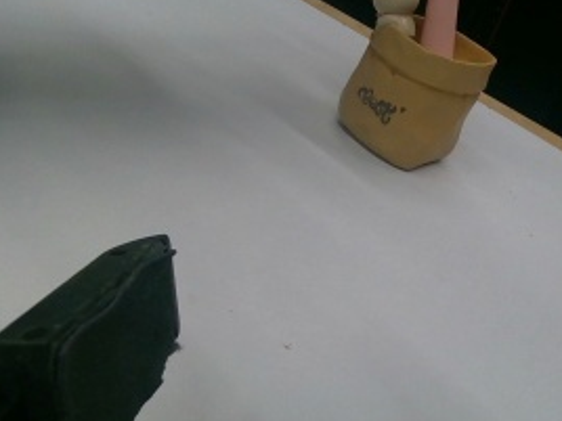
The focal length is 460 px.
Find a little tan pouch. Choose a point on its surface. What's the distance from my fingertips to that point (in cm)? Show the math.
Where the fingertips would meet: pixel (376, 250), depth ≈ 11.2 cm
Little tan pouch: pixel (412, 93), depth ≈ 27.0 cm
Forward = object depth - fingertip depth = 27.0 - 11.2 = 15.8 cm
Right of the fingertips ≈ 3.3 cm
Down from the fingertips ≈ -8.4 cm
Distance = √(forward² + right² + down²) = √(15.8² + 3.3² + (-8.4)²) = 18.2 cm
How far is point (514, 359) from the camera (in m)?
0.198
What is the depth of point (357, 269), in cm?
21.5
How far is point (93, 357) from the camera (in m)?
0.060
